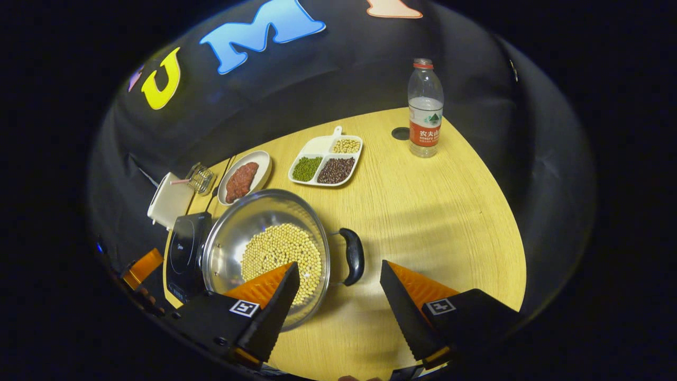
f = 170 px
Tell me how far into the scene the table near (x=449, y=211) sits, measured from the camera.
9.3 inches
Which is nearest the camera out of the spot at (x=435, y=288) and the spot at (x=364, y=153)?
the spot at (x=435, y=288)
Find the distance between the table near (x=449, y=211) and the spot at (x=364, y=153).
9.3 inches
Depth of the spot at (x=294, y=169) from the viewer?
15.7 inches
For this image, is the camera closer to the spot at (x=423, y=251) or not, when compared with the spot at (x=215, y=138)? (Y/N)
Y
